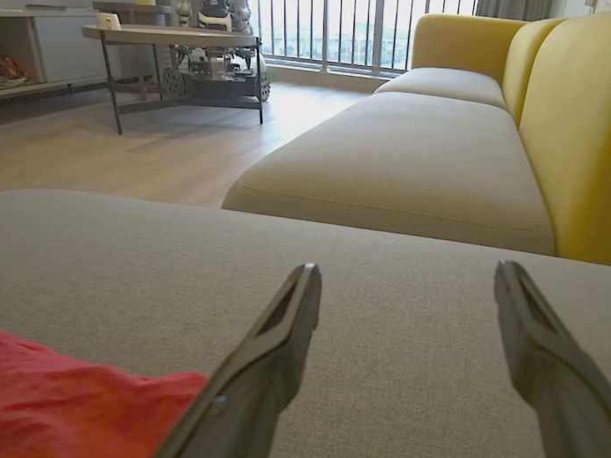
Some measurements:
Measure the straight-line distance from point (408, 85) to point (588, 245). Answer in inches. 57.0 inches
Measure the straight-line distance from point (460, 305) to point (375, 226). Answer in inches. 13.2 inches
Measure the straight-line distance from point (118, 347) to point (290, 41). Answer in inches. 169.6 inches
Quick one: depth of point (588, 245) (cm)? 56.1 centimeters
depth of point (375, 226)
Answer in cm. 67.6 centimeters
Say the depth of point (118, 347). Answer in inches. 12.8 inches
